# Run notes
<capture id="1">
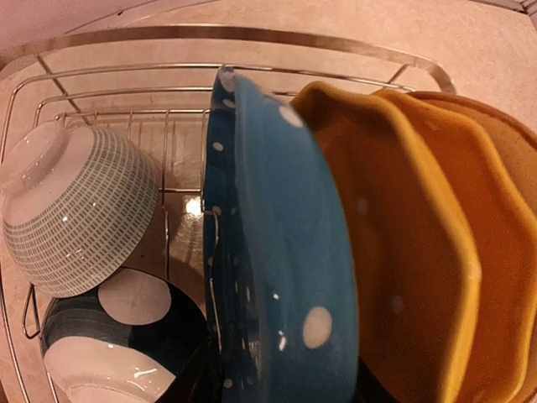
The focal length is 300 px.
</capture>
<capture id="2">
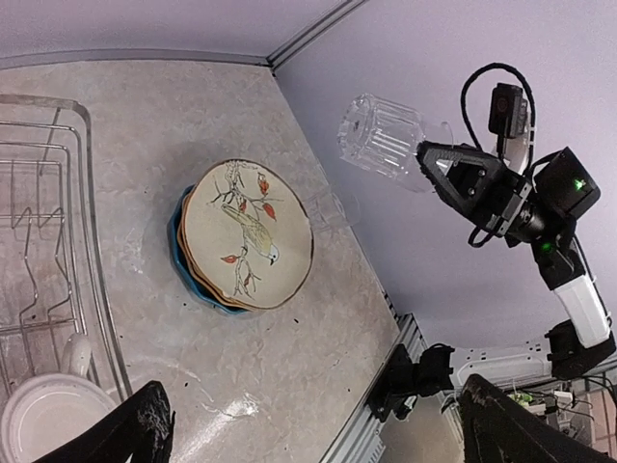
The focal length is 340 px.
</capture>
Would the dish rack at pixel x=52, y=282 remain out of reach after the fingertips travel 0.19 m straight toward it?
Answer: Yes
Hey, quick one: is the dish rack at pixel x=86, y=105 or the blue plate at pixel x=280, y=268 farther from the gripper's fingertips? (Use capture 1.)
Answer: The dish rack
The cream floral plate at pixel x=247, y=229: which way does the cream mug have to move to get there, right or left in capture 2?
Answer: Right
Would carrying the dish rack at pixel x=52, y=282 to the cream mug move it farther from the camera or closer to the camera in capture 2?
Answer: Closer
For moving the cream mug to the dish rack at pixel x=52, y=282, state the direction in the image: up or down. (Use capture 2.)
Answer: Up
